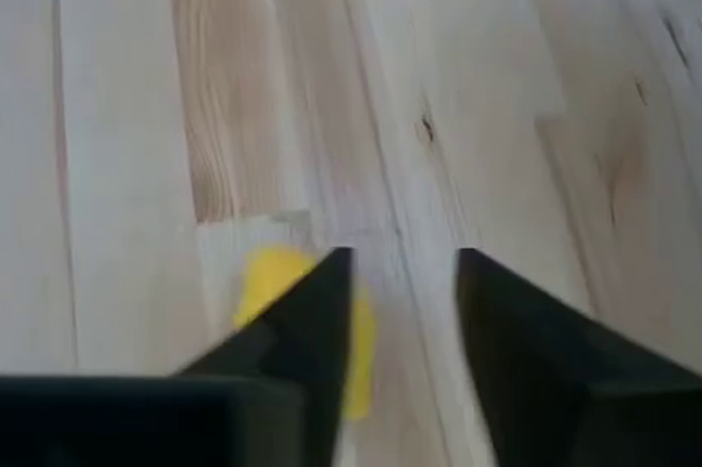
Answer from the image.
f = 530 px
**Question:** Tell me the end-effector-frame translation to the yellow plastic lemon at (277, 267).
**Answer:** Left 4.0 cm, down 4.6 cm and forward 8.0 cm

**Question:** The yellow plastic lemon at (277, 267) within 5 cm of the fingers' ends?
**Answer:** Nope

